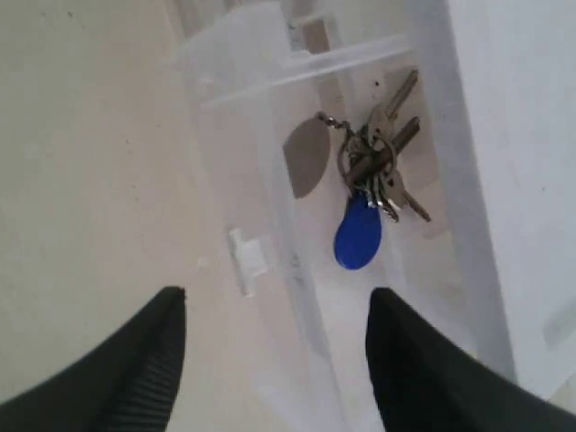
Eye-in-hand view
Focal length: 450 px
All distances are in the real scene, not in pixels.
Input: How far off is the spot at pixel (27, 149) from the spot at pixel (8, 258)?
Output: 6.8 cm
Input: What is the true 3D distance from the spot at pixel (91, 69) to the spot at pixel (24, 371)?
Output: 19.7 cm
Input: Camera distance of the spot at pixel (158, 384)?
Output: 9.5 cm
